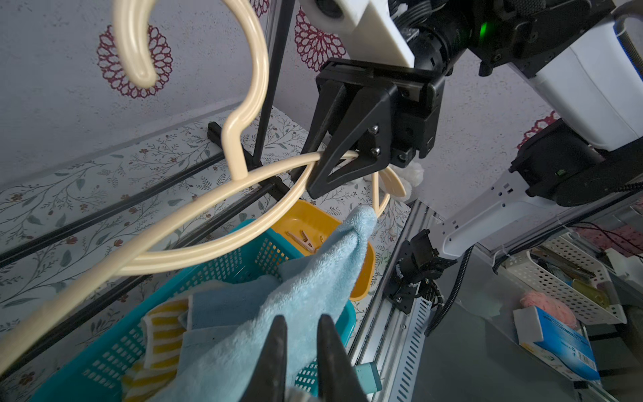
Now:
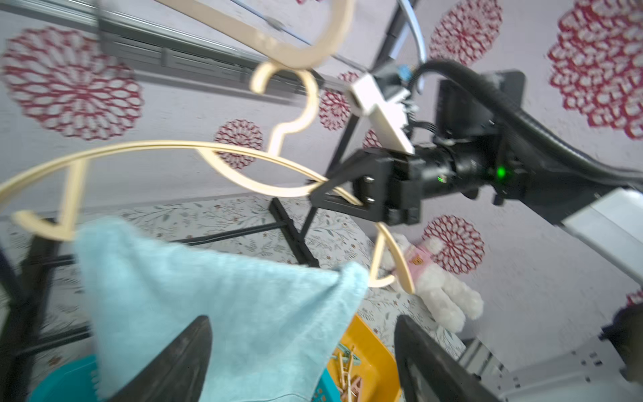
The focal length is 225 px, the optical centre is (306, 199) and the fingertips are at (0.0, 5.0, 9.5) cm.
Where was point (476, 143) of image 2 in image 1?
[452, 3]
